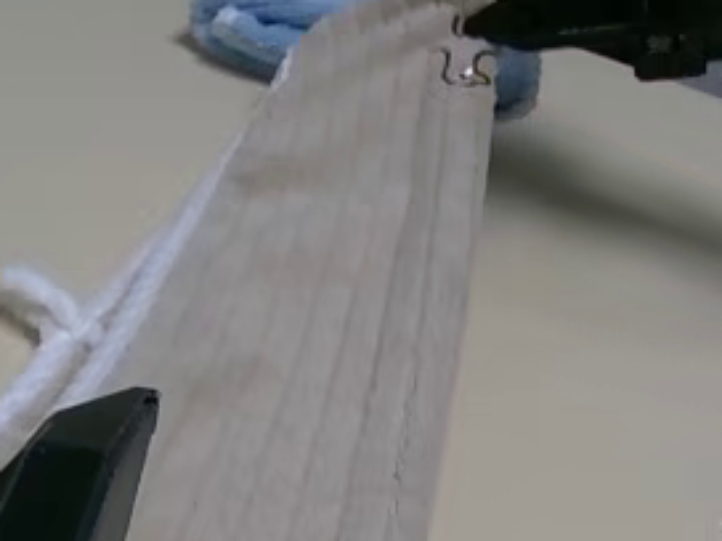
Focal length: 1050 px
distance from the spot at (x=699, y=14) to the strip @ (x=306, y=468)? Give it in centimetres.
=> 24.5cm.
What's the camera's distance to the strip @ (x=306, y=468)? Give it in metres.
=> 0.288m.
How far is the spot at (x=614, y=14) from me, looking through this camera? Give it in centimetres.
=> 43.3cm.
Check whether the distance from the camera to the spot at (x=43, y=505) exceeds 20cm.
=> No.
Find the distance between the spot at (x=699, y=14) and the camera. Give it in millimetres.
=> 415mm.
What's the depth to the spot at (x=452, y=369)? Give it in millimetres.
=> 341mm.
